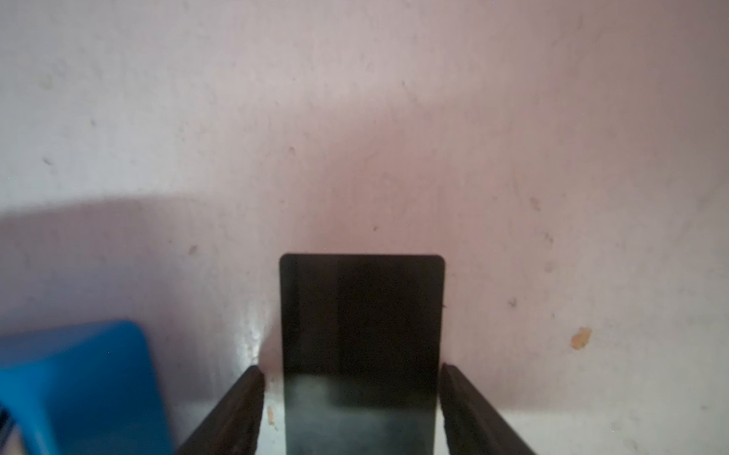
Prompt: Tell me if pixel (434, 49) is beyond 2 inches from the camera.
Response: Yep.

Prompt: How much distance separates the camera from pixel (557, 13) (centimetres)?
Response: 8.1 centimetres.

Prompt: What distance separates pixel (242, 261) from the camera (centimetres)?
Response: 9.0 centimetres.

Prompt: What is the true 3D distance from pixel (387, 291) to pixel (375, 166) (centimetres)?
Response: 3.9 centimetres.

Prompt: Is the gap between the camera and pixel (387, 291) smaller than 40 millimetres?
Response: Nope.

